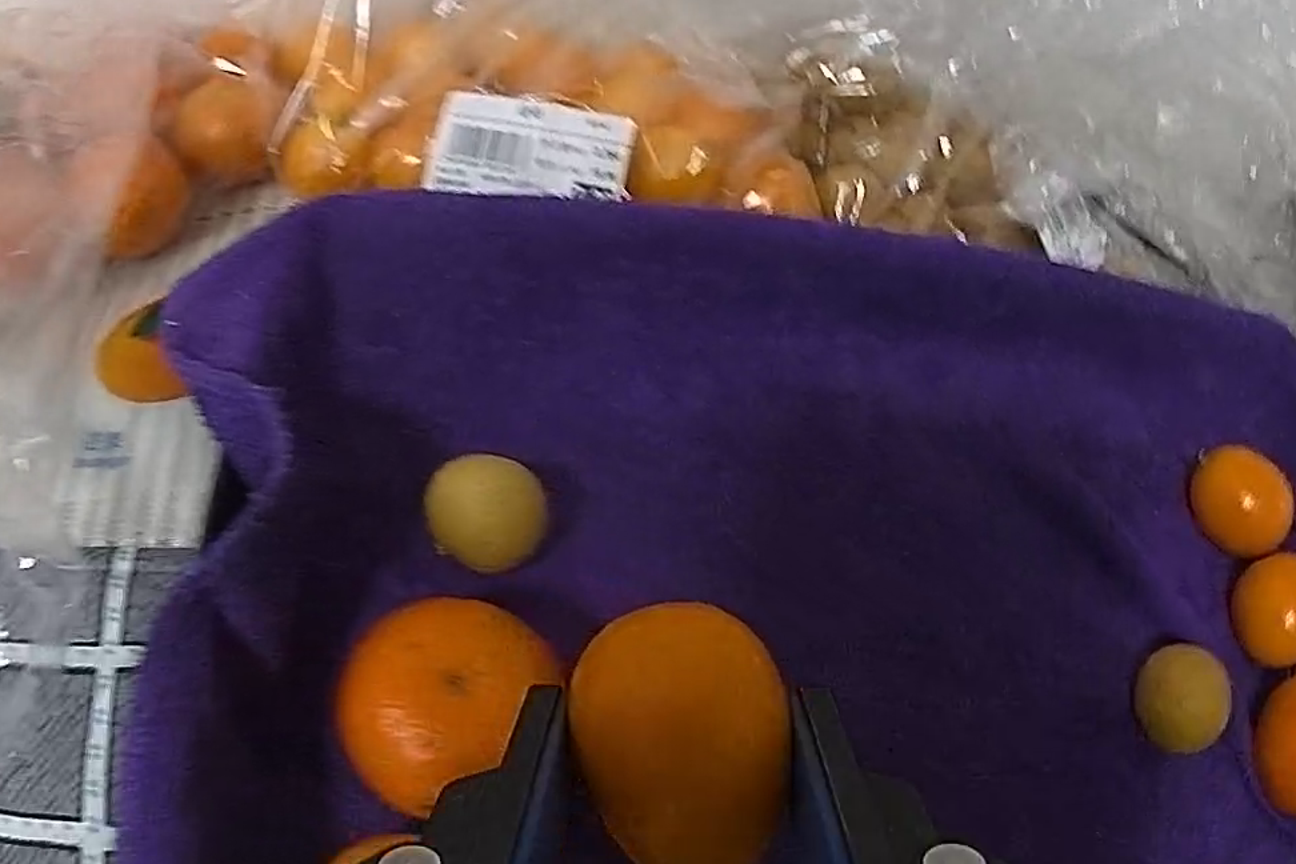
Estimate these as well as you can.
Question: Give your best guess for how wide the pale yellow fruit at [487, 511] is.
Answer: around 0.025 m

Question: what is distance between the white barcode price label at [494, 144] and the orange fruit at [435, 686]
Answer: around 0.157 m

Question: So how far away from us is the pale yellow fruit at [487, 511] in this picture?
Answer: around 0.160 m

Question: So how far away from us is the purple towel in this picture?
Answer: around 0.211 m

